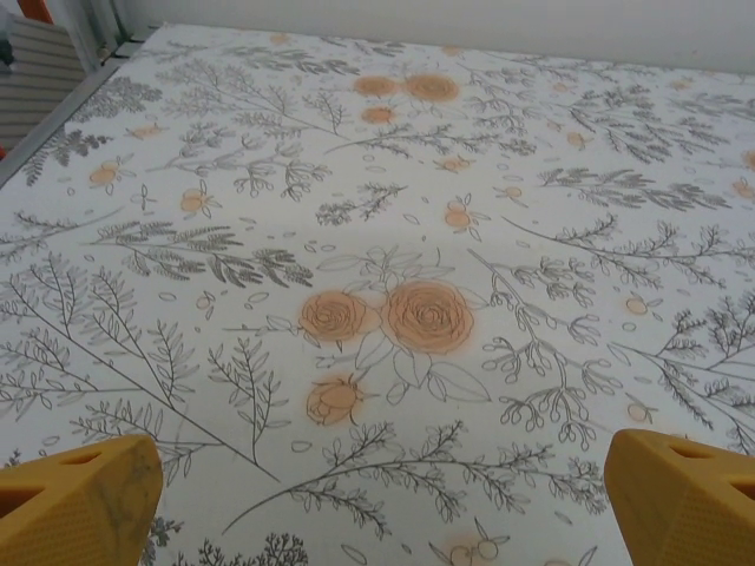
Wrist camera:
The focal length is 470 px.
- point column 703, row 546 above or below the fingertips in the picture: below
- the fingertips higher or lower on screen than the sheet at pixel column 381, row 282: lower
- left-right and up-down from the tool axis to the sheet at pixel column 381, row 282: right 0.1 cm and down 2.0 cm
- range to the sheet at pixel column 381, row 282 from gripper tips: 12.7 cm
